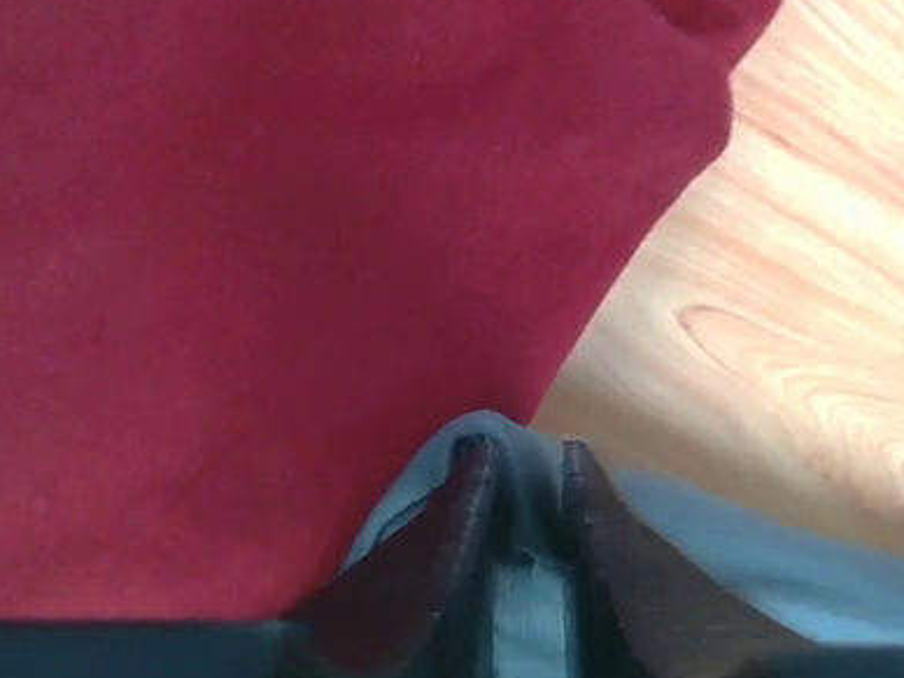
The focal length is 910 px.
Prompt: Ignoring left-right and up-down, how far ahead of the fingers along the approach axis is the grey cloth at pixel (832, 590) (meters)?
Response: 0.019 m.

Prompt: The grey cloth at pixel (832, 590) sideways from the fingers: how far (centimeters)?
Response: Right 7.5 cm.

